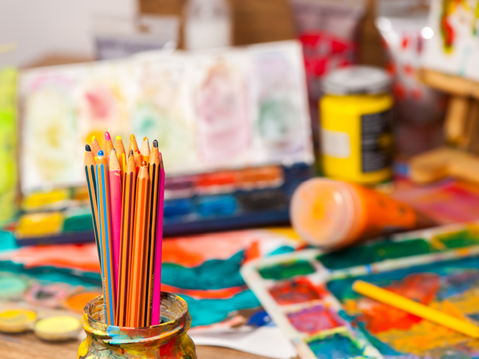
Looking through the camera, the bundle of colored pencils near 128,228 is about 48.9 cm away.
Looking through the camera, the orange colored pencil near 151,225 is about 49.3 cm away.
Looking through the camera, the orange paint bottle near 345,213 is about 70.9 cm away.
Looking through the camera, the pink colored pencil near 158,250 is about 50.0 cm away.
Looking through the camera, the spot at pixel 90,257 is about 73.8 cm away.
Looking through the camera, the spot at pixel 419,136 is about 95.1 cm away.
